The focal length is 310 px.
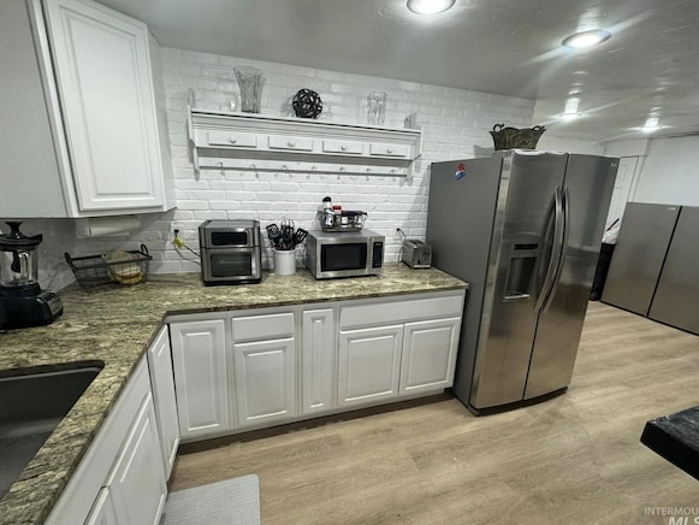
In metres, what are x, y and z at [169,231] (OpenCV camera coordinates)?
(-1.25, -0.21, 2.11)

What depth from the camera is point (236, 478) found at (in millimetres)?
1702

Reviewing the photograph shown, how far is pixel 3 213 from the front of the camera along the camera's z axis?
1.33m

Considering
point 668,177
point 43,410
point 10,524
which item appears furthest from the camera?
point 668,177

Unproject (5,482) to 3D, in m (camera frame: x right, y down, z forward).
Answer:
(-1.05, 0.67, 0.92)

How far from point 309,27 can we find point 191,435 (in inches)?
93.2

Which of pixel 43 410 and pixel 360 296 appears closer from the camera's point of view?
pixel 43 410

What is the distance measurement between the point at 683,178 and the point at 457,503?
5.54 m

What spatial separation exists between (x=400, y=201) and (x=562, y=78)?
4.66 ft

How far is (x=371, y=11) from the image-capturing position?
1.45 meters

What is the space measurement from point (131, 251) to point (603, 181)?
3178mm

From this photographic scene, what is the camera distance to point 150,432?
4.28 feet

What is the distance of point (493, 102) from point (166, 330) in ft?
9.65

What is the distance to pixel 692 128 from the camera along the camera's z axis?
3849 millimetres

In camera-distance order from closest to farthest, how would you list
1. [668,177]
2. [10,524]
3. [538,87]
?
[10,524], [538,87], [668,177]

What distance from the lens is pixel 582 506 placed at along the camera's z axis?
1629mm

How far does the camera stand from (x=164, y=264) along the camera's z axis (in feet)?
7.04

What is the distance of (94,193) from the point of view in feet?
4.78

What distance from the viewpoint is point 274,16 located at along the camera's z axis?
152 centimetres

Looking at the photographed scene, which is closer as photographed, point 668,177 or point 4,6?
point 4,6

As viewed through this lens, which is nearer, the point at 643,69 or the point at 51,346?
the point at 51,346

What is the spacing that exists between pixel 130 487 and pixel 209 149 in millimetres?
1834

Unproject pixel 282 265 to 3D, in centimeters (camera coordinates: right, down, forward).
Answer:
(-48, 2, 217)
